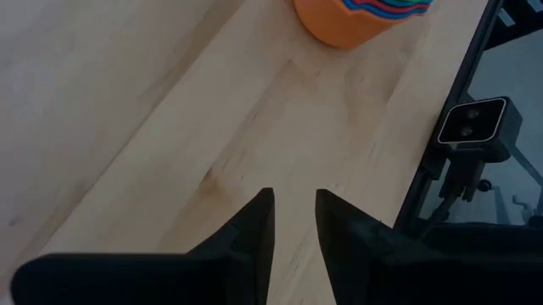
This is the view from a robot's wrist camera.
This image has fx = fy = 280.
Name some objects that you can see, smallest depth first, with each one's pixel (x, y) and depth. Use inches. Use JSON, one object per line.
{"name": "orange cup", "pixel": [332, 22], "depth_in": 7.2}
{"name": "black camera", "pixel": [488, 129], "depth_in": 8.2}

